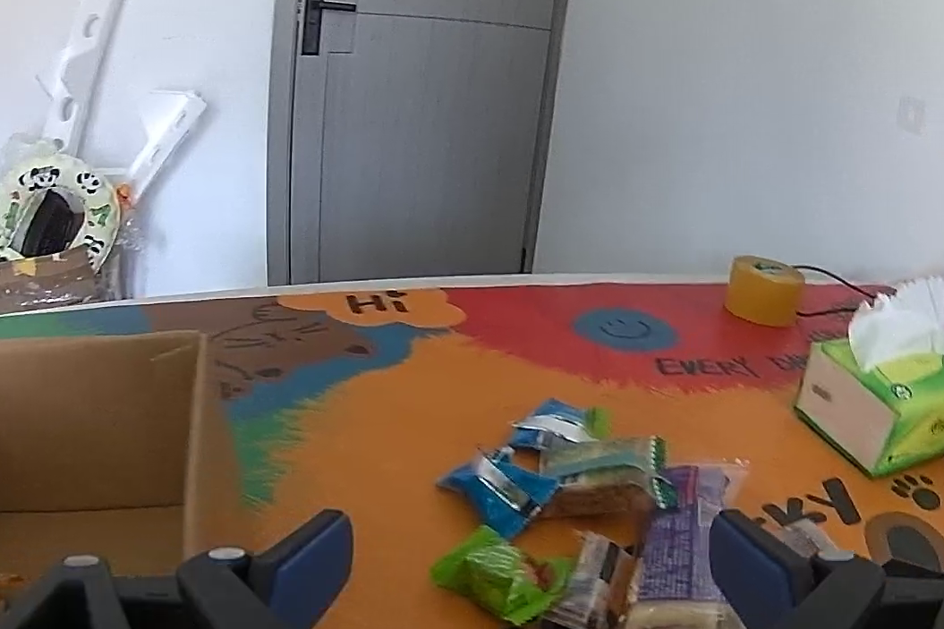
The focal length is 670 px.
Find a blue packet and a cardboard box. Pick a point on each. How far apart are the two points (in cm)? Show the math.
Blue packet: at (507, 496), depth ~ 32.9 cm
Cardboard box: at (896, 419), depth ~ 38.8 cm
Offset across the image ~ 25.1 cm
Depth offset = 38.8 - 32.9 = 5.9 cm
Distance = sqrt(offset across the image**2 + depth offset**2) = sqrt(25.1**2 + 5.9**2) = 25.8 cm
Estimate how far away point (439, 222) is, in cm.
206.0
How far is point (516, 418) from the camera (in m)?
0.436
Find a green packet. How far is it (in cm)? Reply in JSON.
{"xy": [493, 573], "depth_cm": 27.0}
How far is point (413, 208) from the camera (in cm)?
200.5
